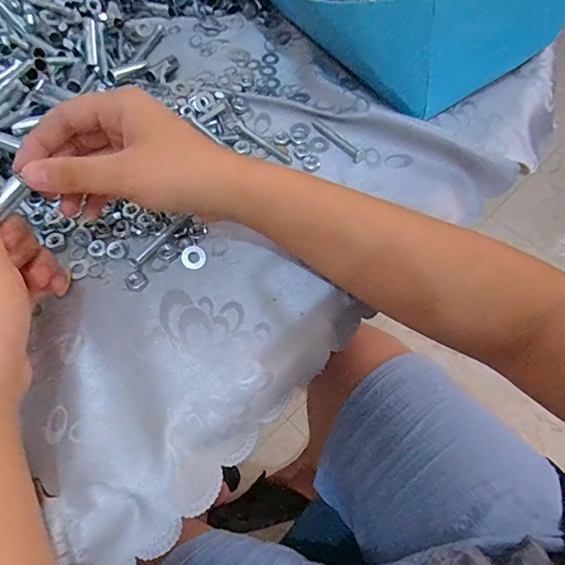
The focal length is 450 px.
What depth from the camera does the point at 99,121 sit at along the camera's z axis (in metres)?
0.255

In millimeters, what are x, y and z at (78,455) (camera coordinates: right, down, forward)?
(-118, 101, 261)

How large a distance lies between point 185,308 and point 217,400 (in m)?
0.067

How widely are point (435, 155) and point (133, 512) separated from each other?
1.071ft

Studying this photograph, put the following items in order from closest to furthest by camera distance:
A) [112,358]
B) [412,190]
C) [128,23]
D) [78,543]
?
[78,543]
[112,358]
[412,190]
[128,23]

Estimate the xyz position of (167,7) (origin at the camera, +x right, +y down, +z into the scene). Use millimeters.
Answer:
(-112, -268, 445)

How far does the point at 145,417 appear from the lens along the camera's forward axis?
0.269 meters

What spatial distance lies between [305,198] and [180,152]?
74 mm

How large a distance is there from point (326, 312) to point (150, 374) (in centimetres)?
12.1

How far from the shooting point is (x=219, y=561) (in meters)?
0.416

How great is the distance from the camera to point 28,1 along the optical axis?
1.327ft

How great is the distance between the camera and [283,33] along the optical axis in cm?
44.0

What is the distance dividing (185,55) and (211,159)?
0.230m

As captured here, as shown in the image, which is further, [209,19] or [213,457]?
[209,19]

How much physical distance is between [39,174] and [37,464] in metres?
0.164

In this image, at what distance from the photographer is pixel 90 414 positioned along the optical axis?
274 millimetres

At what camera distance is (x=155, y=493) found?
0.254 metres

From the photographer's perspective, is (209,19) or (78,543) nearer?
(78,543)

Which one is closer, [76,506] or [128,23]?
[76,506]

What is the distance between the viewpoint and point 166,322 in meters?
0.299

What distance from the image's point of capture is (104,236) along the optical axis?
32.9 cm

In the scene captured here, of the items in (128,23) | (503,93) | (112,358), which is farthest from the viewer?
(128,23)

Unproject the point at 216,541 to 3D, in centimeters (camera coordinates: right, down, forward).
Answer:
(-6.4, 25.2, 43.2)
